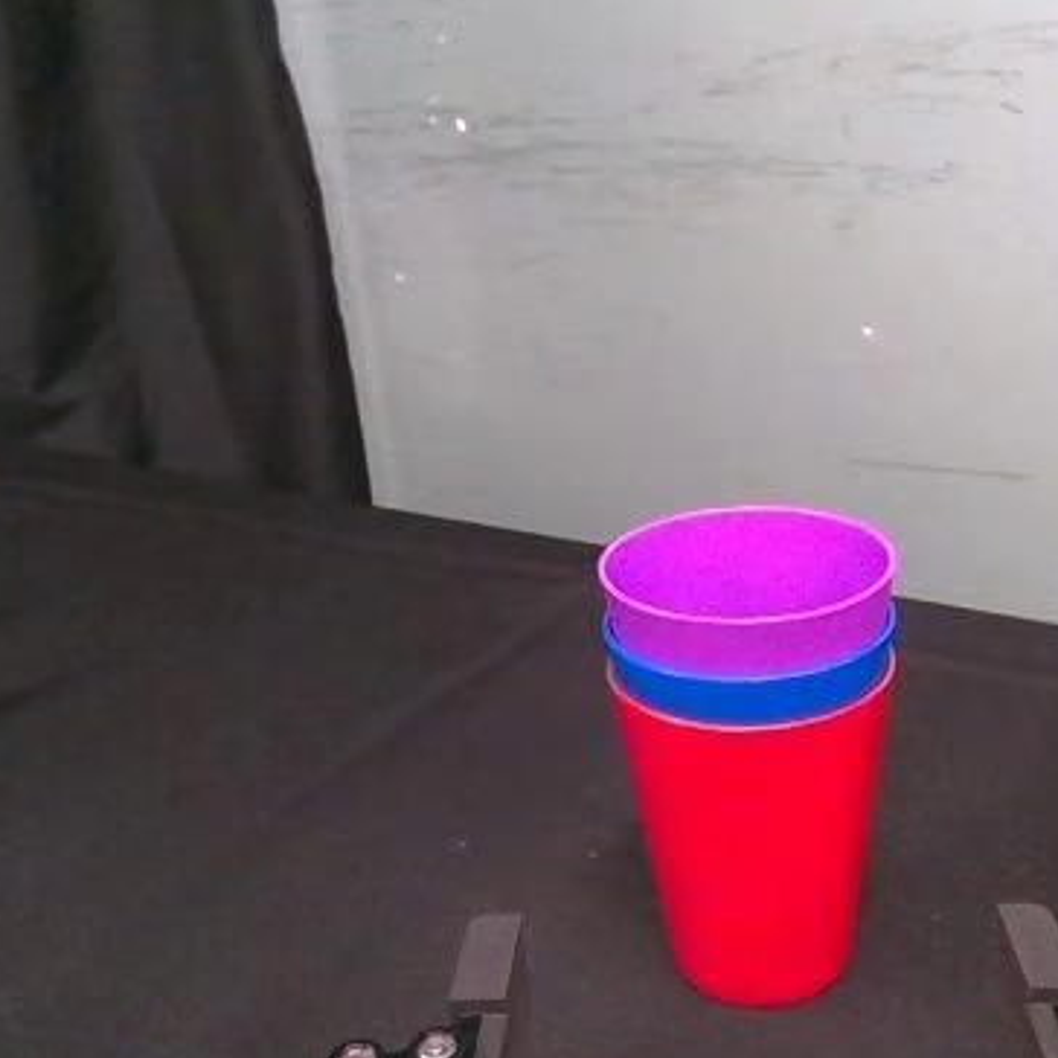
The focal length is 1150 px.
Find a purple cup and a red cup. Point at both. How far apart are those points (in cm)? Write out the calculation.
Purple cup: at (742, 591), depth: about 27.5 cm
Red cup: at (754, 812), depth: about 23.6 cm
Gap in the image plane: about 4.6 cm
Depth gap = 27.5 - 23.6 = 3.9 cm
Straight-line distance = sqrt(gap in the image plane^2 + depth gap^2) = sqrt(4.6^2 + 3.9^2) = 6.0 cm
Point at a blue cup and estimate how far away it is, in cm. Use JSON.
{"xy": [669, 693], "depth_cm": 22.9}
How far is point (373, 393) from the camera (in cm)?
97.5
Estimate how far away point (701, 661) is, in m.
0.224
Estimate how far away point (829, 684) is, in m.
0.227
